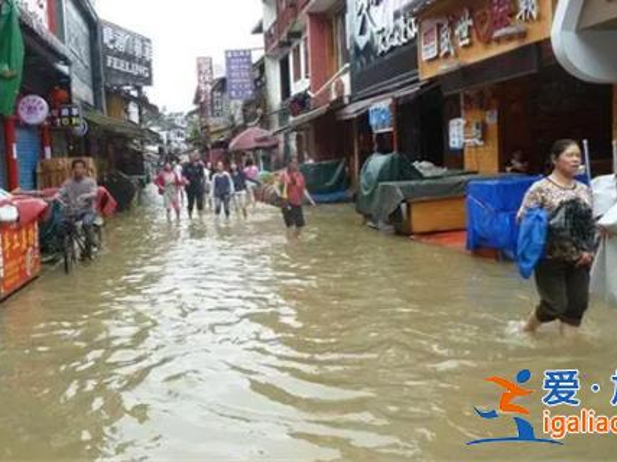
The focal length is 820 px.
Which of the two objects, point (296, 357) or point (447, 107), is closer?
point (296, 357)

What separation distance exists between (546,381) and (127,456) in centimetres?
267

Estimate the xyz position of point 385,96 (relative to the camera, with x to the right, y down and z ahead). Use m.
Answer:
(1.77, -3.13, 19.02)

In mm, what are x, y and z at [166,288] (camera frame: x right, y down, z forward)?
(-1742, 702, 9974)

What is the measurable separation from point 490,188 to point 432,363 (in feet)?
17.9

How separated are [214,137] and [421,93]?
4561cm

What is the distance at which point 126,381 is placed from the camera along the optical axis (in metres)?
5.81

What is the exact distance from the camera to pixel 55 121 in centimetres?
2131

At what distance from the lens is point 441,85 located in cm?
1589

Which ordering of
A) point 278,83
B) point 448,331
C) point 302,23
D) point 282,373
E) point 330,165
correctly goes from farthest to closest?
point 278,83, point 302,23, point 330,165, point 448,331, point 282,373

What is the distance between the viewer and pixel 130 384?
5742 mm

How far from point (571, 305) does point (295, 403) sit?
253cm

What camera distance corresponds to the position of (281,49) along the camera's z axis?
38.9 meters

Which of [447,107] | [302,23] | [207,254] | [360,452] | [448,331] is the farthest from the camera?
[302,23]

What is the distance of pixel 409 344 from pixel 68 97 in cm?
1767

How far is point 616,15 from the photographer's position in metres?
8.73

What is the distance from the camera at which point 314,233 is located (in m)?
16.4

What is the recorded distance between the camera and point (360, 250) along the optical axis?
13126 millimetres

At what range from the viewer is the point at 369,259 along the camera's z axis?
12.0 m

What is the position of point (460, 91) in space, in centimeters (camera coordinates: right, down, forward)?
(277, -256, 1511)

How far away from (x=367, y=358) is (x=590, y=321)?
7.40 feet

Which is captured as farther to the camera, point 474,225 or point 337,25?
point 337,25

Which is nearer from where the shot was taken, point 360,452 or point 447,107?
point 360,452
